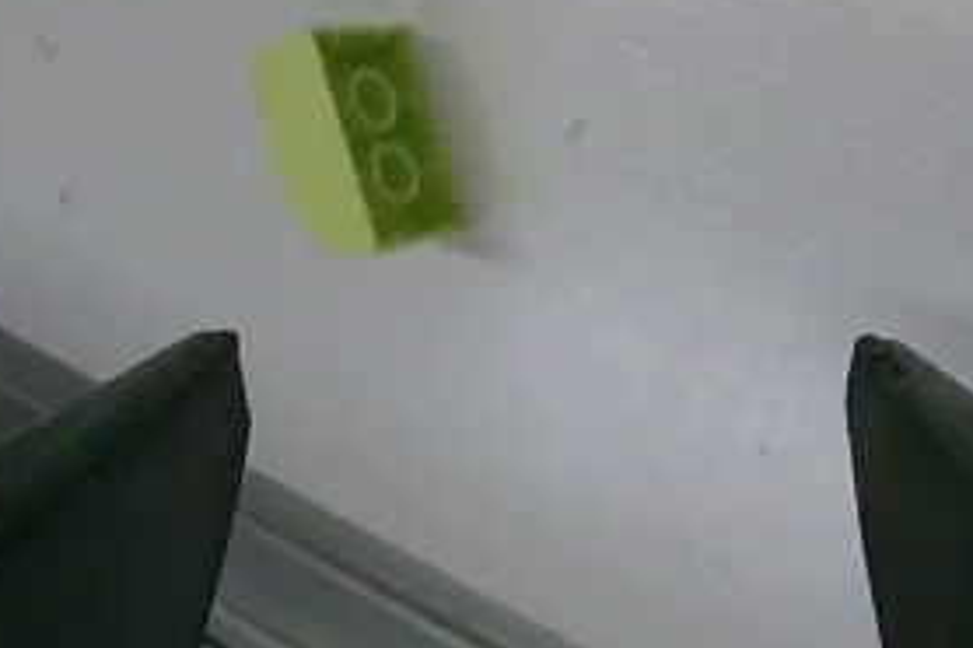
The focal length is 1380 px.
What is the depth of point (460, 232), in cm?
29.7
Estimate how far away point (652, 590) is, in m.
0.283
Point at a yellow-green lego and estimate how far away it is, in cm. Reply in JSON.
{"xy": [341, 96], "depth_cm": 27.5}
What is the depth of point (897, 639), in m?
0.124
